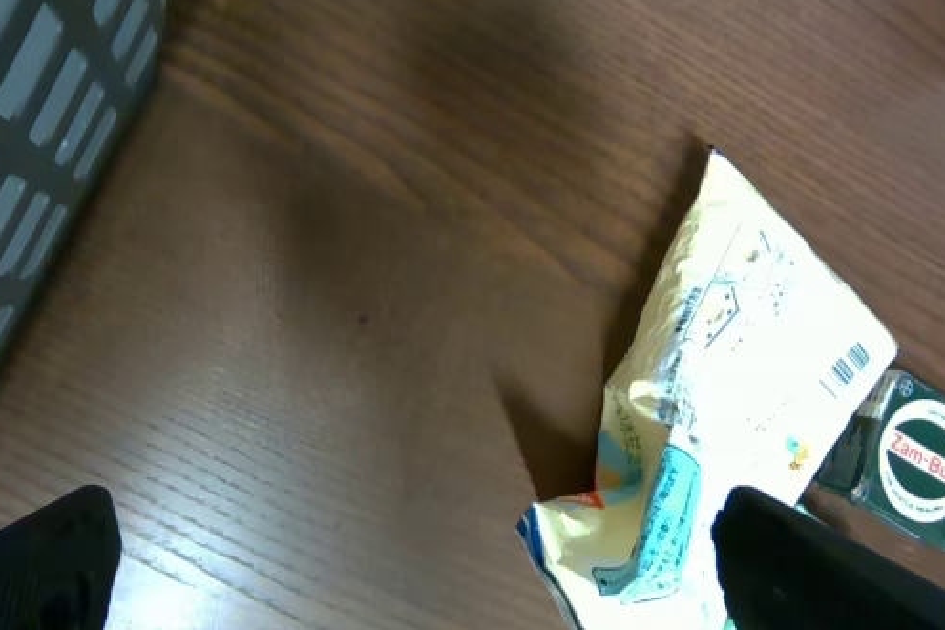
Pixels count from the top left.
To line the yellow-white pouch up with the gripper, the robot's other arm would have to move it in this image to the left.
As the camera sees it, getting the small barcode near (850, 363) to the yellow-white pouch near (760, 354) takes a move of 4.8 cm left, 0.5 cm up and 1.5 cm back.
